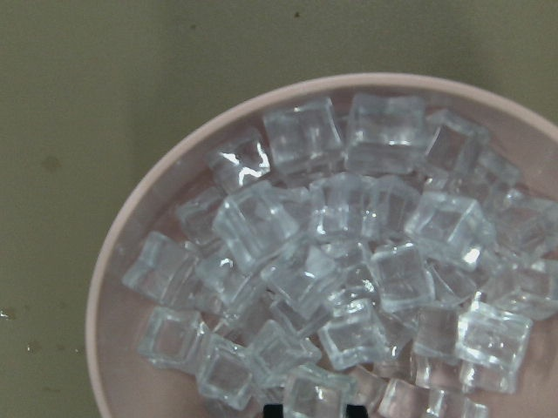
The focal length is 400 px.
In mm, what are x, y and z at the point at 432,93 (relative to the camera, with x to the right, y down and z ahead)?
(48, -36, 126)

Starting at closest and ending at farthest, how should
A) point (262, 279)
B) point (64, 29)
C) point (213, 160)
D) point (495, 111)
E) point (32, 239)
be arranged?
point (495, 111) < point (213, 160) < point (262, 279) < point (64, 29) < point (32, 239)

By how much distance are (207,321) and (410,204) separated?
10.1 centimetres

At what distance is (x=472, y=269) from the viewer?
6.53 inches

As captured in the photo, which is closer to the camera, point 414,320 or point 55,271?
point 414,320

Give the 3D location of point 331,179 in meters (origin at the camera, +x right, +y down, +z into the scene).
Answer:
(0.020, -0.011, 0.159)

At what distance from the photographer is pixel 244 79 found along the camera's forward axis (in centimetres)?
21.9

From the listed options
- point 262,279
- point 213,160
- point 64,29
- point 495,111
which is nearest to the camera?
point 495,111

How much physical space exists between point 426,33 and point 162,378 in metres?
0.21

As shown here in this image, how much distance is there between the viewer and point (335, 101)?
0.446ft

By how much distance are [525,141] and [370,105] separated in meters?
0.05

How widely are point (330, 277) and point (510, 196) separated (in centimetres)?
7.8

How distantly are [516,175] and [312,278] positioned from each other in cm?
8.8

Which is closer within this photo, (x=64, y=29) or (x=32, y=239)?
(x=64, y=29)

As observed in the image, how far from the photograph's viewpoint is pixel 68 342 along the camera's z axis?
0.26 m

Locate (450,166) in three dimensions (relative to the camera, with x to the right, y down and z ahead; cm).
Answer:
(6.4, -1.5, 15.1)

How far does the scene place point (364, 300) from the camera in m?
0.18

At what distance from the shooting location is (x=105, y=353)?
15.5cm

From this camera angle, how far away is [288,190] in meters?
0.16

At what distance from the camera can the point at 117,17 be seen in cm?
21.7

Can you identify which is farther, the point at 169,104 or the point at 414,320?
the point at 169,104

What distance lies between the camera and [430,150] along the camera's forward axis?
0.481ft

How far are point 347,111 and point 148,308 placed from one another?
0.11 metres
